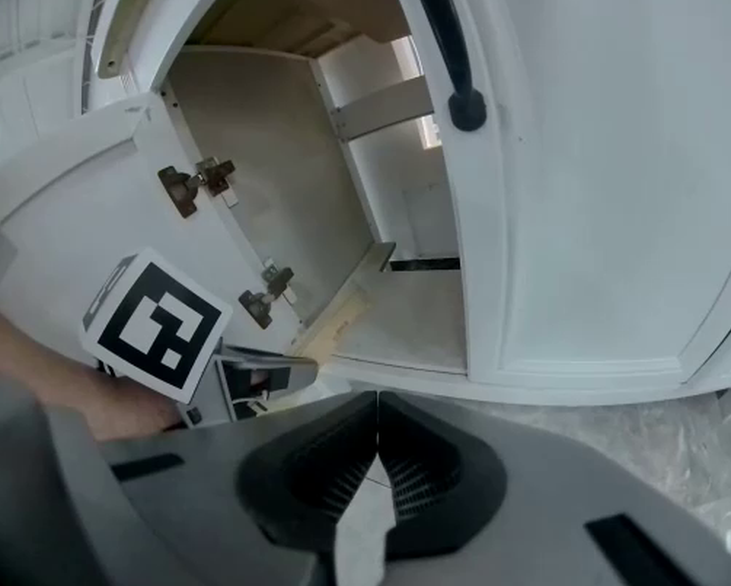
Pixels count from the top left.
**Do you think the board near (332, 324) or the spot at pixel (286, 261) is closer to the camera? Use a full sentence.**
Out of the board near (332, 324) and the spot at pixel (286, 261), closest to the camera is the board near (332, 324).

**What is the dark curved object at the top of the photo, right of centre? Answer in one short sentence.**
It is a black door handle.

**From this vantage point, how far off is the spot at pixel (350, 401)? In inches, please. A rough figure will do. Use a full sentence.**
The spot at pixel (350, 401) appears at a camera distance of 4 inches.

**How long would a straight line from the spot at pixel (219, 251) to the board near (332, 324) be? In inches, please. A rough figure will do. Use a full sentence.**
The distance separating the spot at pixel (219, 251) and the board near (332, 324) is roughly 7 inches.

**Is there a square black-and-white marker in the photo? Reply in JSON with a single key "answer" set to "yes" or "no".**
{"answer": "yes"}

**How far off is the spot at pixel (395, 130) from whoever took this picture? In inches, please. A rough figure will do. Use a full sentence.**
The image puts the spot at pixel (395, 130) at a depth of 18 inches.

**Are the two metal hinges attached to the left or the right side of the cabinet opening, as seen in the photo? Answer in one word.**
Left

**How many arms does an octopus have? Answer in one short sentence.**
An octopus has eight arms.

